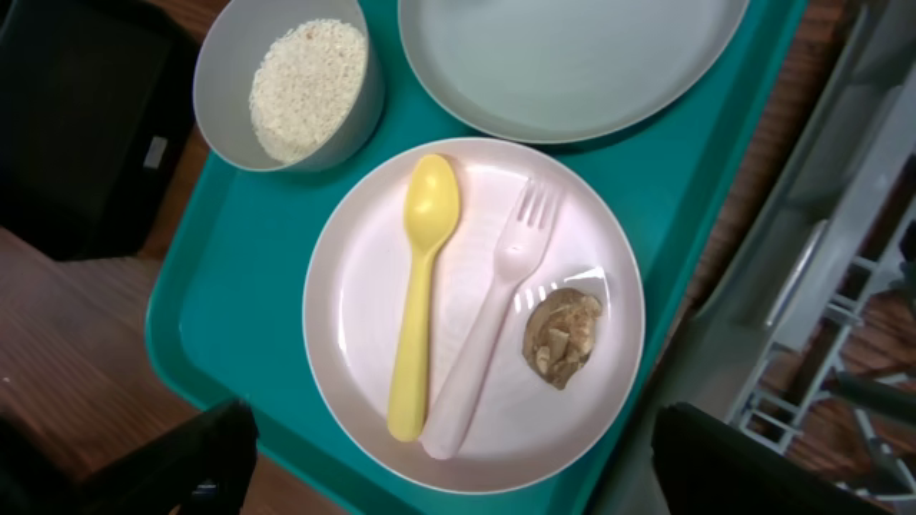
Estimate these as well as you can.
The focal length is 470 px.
Q: If this photo were rotated 360 degrees, which side would the bowl at (252,23) be on, left or right?
A: left
Q: After a quarter turn to the right, which edge would the bowl at (252,23) be closer to, the top or bottom?
A: top
